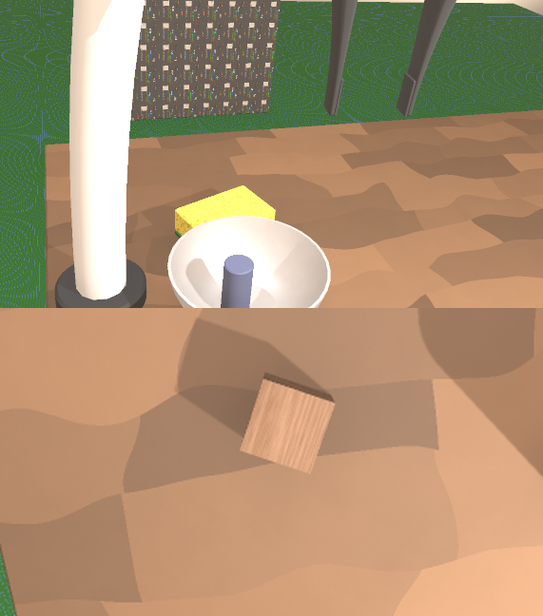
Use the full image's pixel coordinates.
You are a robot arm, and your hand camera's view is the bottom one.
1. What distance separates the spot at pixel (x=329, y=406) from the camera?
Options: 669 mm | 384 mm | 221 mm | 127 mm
384 mm
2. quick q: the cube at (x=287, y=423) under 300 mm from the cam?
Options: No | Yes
No
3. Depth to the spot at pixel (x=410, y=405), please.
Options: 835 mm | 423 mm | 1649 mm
423 mm
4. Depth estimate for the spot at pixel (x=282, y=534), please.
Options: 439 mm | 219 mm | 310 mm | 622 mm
439 mm
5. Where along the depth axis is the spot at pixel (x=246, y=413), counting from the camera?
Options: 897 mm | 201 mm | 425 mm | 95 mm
425 mm
